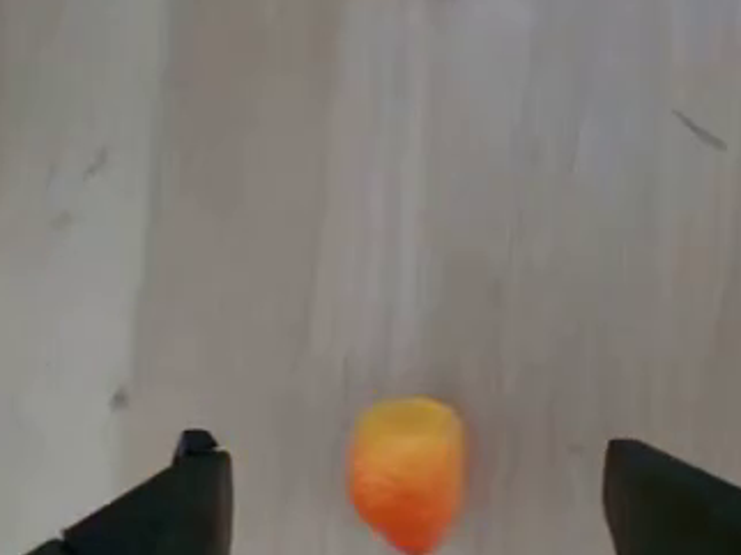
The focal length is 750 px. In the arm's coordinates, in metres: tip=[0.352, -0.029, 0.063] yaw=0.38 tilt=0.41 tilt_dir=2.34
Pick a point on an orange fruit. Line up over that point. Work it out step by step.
Orange fruit: at (410, 429)
Where the gripper would land: (432, 433)
Gap right in the picture ≈ -0.004 m
Gap up in the picture ≈ 0.001 m
Picture right, in the arm's axes = (cos(yaw), sin(yaw)) = (cos(0.38), sin(0.38)) = (0.929, 0.371)
Picture up, in the arm's axes = (-sin(yaw), cos(yaw)) = (-0.371, 0.929)
Move = gap right × picture right + gap up × picture up = -0.004 × (0.929, 0.371) + 0.001 × (-0.371, 0.929) = (-0.004, -0.001) m
Target = tip + move = (0.352, -0.029) + (-0.004, -0.001) = (0.348, -0.030) m
Length of the move = √((-0.004)² + (-0.001)²) = 0.004 m
Lined up before the move (within 0.02 m)? 0.004 < 0.02, so yes
